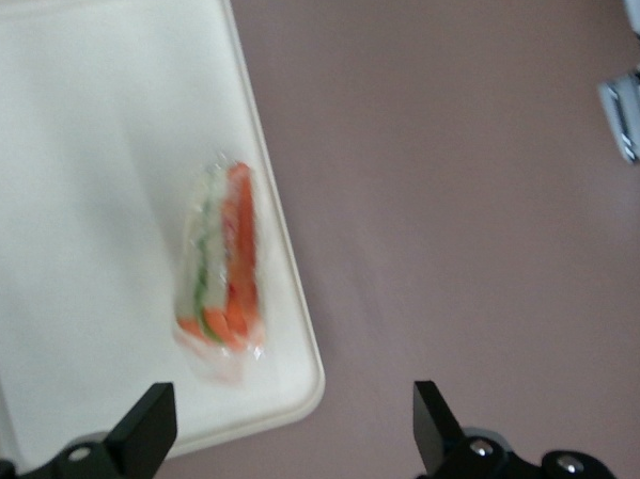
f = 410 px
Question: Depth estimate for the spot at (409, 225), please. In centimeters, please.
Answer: It's roughly 36.2 centimeters from the lens.

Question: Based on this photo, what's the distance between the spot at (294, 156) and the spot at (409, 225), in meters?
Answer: Around 0.117 meters.

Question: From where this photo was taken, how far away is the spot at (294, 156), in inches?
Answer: Estimated at 13.9 inches.

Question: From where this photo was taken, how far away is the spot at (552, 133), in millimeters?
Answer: That's 378 millimeters.

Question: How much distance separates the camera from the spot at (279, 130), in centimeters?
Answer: Depth: 35.1 centimeters.

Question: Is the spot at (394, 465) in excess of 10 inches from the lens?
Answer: yes

